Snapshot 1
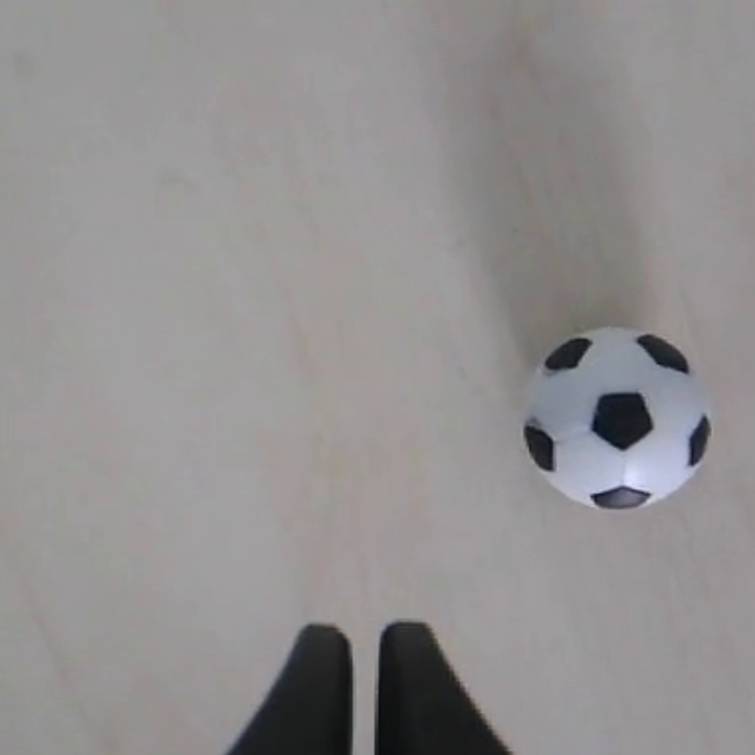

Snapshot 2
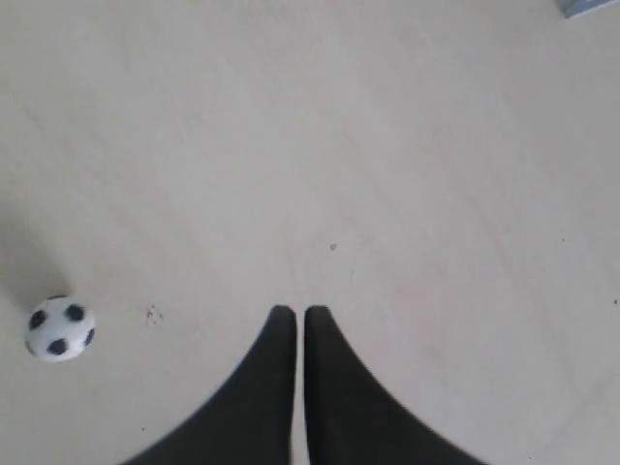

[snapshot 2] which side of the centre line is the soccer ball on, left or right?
Left
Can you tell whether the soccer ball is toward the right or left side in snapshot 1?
Right
